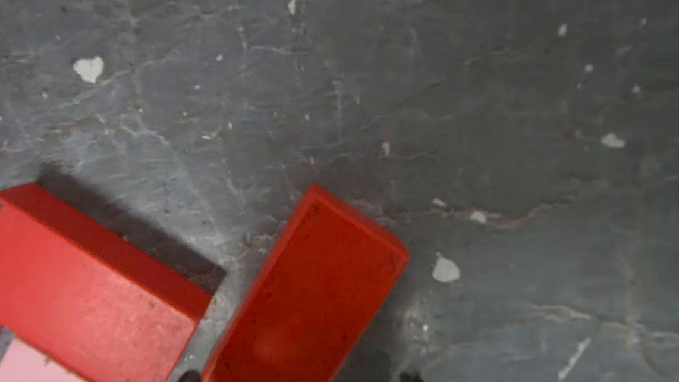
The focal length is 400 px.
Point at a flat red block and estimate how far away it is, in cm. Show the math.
Position in the image: (307, 312)
Edges: (251, 286), (351, 349)
Apparent size = √((351 − 251)² + (349 − 286)²) = 118 px
Physical size ≈ 3.0 cm
Depth = focal length × physical size / apparent size = 400 × 3.0 / 118 = 10.2 cm
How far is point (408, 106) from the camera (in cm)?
11.0
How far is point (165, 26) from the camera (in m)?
0.11
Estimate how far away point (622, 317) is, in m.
0.12
